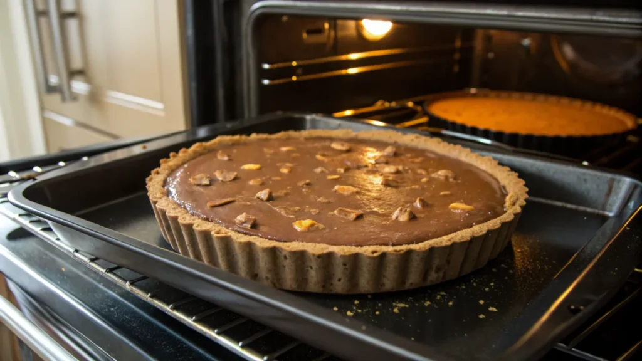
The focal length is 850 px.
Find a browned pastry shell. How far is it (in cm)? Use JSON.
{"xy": [337, 258], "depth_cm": 56.6}
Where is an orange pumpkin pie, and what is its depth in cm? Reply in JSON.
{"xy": [533, 115], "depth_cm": 94.2}
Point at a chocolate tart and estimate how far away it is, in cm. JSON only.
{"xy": [337, 209], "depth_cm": 62.2}
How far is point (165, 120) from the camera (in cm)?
101.1
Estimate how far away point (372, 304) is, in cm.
57.8
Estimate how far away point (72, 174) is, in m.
0.698
